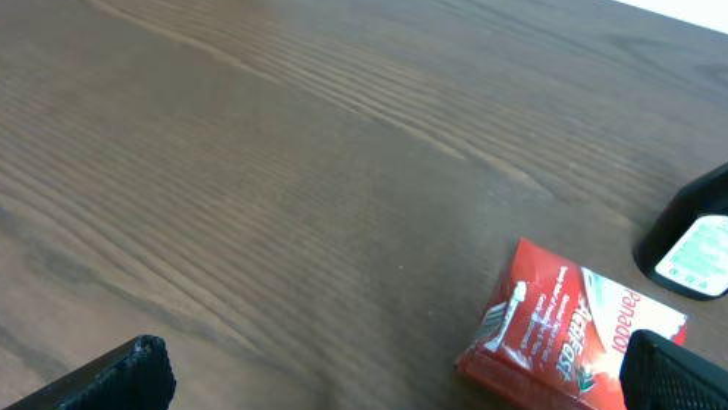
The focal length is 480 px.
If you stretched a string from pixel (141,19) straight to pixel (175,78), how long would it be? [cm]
10.1 cm
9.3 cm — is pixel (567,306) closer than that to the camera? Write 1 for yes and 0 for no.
0
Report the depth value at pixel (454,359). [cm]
23.4 cm
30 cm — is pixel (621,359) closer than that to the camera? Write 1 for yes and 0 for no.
1
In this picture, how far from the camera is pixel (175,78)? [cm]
37.1 cm
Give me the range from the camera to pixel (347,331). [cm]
24.1 cm
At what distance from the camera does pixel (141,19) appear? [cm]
42.5 cm
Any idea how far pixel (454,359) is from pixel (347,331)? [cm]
5.5 cm
